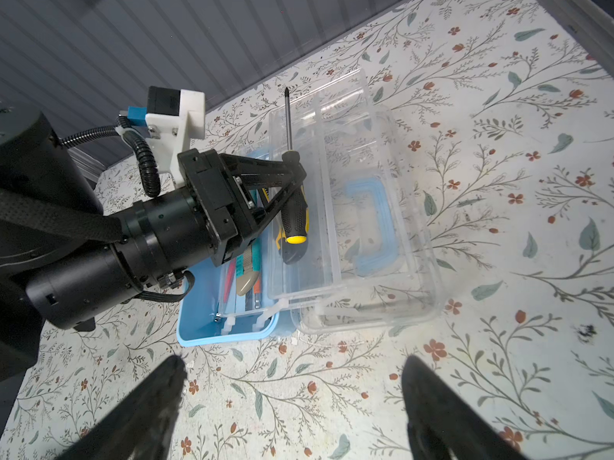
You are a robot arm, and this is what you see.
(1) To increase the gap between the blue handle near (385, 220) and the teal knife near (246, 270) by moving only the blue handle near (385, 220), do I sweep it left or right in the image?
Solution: right
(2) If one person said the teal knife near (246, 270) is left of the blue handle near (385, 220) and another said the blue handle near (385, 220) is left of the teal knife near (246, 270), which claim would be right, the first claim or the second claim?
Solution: the first claim
